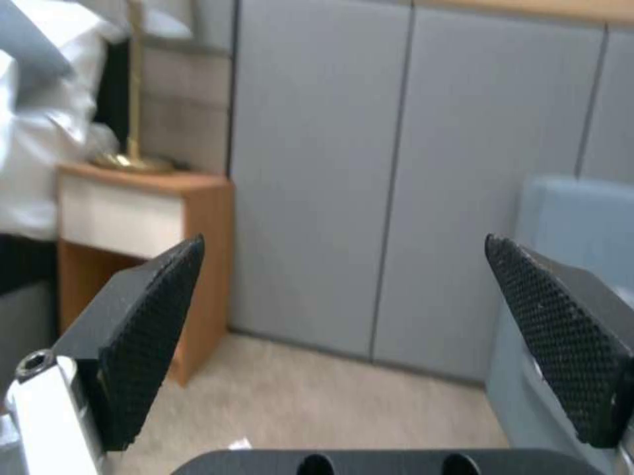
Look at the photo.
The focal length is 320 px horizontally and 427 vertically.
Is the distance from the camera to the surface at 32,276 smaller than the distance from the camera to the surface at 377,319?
yes
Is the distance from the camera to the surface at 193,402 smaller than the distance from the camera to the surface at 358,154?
yes
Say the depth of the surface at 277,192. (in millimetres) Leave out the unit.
1100
